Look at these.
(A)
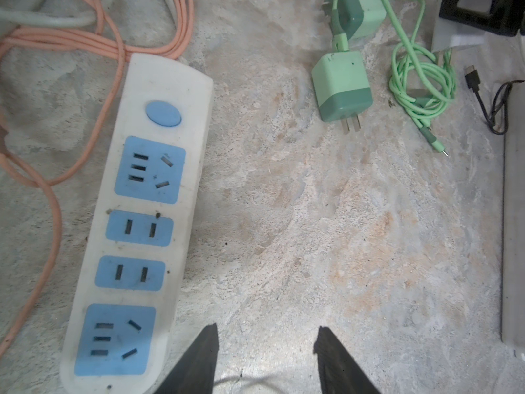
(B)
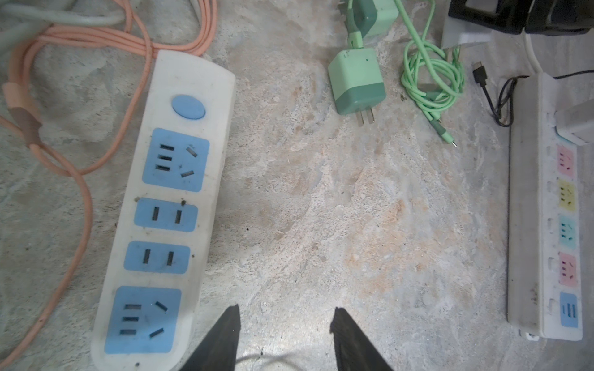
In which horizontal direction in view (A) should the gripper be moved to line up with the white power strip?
Left.
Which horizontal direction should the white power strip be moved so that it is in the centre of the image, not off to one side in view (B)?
Right.
